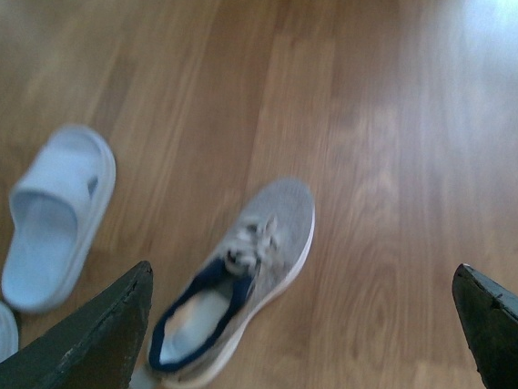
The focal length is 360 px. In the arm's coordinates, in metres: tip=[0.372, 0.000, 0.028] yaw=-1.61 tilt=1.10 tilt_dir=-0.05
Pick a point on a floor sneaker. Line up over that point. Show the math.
Floor sneaker: at (242, 280)
Where the gripper would land: (270, 386)
Error right in the picture: about -0.031 m
Error up in the picture: about 0.083 m
Picture right, in the arm's axes = (cos(yaw), sin(yaw)) = (cos(-1.61), sin(-1.61)) = (-0.039, -0.999)
Picture up, in the arm's axes = (-sin(yaw), cos(yaw)) = (0.999, -0.039)
Move = error right * picture right + error up * picture up = -0.031 * (-0.039, -0.999) + 0.083 * (0.999, -0.039) = (0.084, 0.028) m
Target = tip + move = (0.372, 0.000) + (0.084, 0.028) = (0.456, 0.028) m
Distance to move = sqrt(0.084^2 + 0.028^2) = 0.089 m
Lined up to begin with (within 0.02 m)? 0.089 >= 0.02, so no
